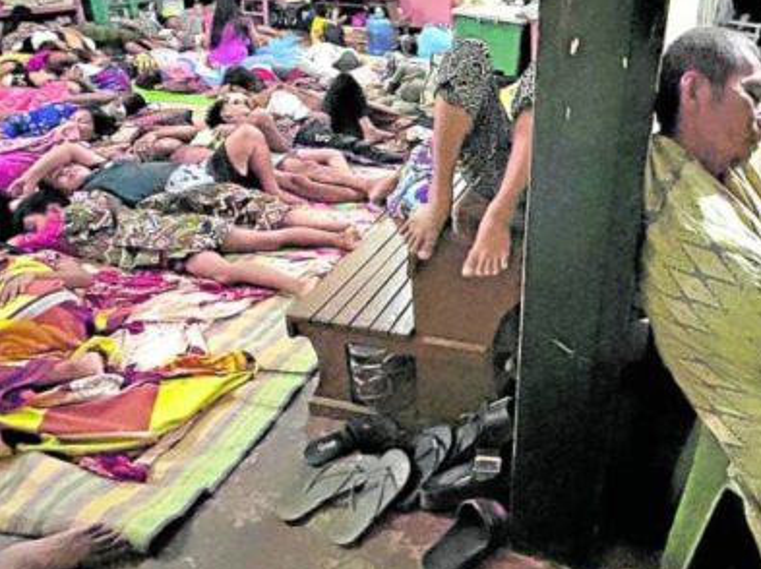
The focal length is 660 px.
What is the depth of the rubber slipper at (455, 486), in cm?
168.7
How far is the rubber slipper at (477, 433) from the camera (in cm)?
174.0
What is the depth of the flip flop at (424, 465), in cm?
180.2
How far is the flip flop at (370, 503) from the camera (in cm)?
170.8
